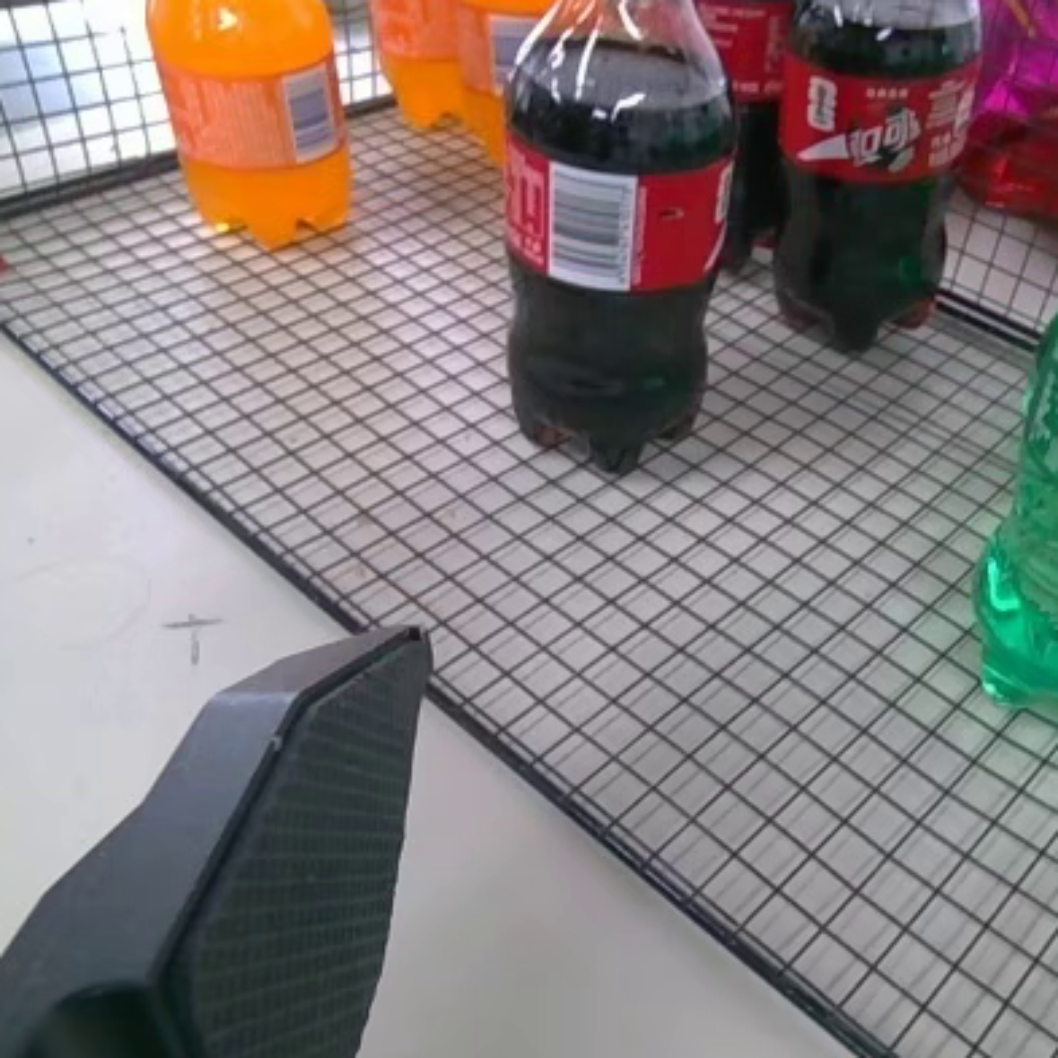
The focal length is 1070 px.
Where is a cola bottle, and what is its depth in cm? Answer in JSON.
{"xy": [881, 55], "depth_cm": 31.5}
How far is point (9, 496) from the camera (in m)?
0.306
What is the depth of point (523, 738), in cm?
26.2
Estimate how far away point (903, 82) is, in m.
0.318
